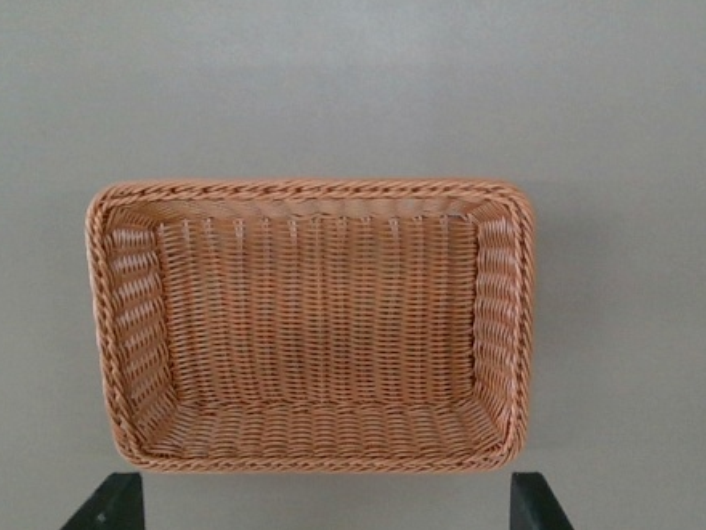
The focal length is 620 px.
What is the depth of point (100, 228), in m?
0.47
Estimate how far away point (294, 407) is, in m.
0.56
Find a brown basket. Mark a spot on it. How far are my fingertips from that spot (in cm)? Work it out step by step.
Where the fingertips would meet: at (328, 486), depth ≈ 16.4 cm
Brown basket: at (296, 325), depth ≈ 54.9 cm
Forward = object depth - fingertip depth = 54.9 - 16.4 = 38.5 cm
Right of the fingertips ≈ -5.3 cm
Down from the fingertips ≈ 0.3 cm
Straight-line distance = √(forward² + right² + down²) = √(38.5² + (-5.3)² + 0.3²) = 38.9 cm
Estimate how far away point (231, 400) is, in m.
0.57
